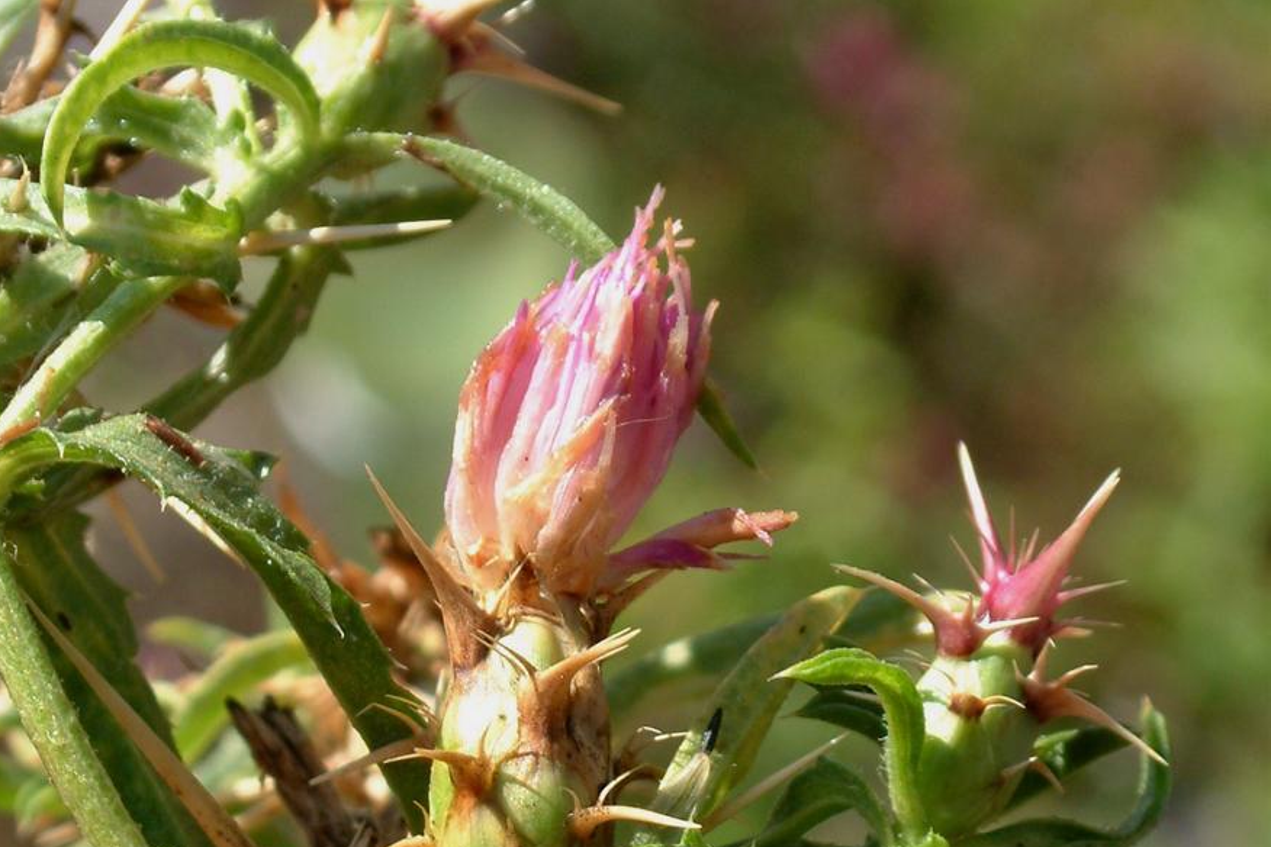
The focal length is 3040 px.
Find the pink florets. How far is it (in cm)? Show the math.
Position in the image: (588, 427)
Edges: (540, 585), (659, 189)
Size in the image = sqrt((659 - 540)^2 + (585 - 189)^2) = 413 px
Physical size: about 1.5 cm
Depth = focal length * physical size / size in the image = 3040 * 1.5 / 413 = 11.0 cm
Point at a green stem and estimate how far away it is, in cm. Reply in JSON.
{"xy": [67, 736], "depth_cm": 10.8}
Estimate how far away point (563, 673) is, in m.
0.108
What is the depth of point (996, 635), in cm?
11.4
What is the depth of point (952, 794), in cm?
11.3
